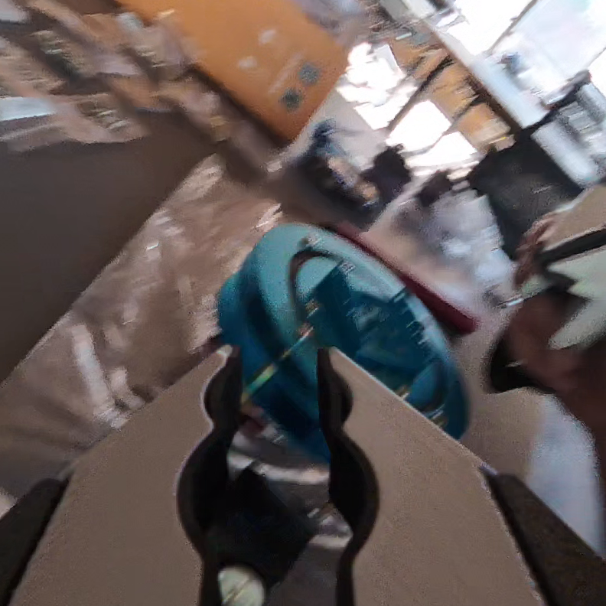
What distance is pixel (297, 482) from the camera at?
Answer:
28.6cm
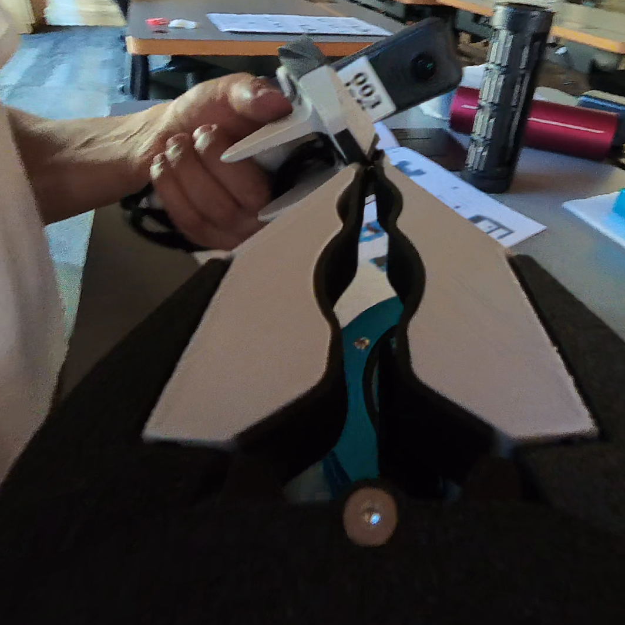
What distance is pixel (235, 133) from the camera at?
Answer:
23.6cm
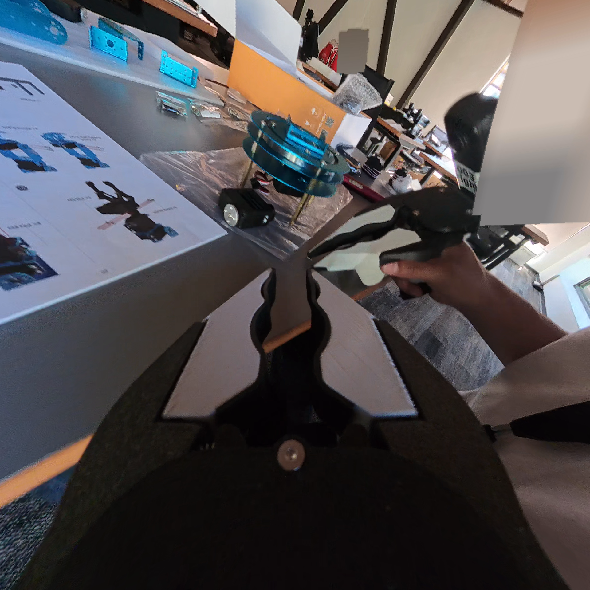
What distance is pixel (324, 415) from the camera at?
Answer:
7.5cm
